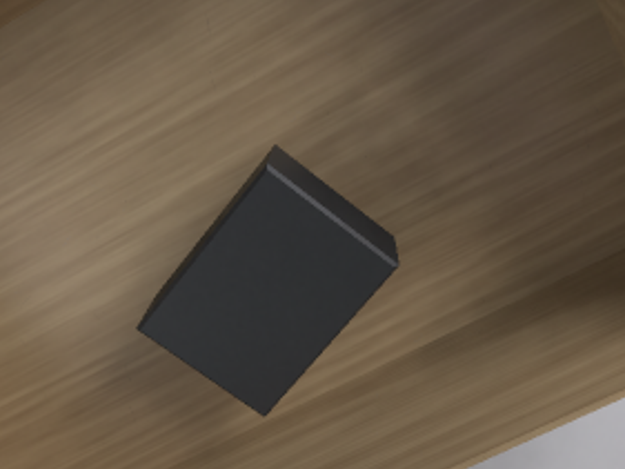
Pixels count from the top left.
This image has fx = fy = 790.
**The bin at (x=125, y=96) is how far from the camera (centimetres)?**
24.3 centimetres from the camera.

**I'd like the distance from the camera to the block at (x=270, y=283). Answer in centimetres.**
Estimated at 23.0 centimetres.

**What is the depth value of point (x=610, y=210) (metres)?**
Point (x=610, y=210) sits about 0.247 metres away.

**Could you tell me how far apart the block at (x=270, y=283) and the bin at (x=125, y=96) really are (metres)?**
Roughly 0.073 metres in a straight line.

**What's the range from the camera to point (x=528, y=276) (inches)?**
10.1 inches, roughly.

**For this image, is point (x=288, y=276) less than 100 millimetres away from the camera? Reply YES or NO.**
NO

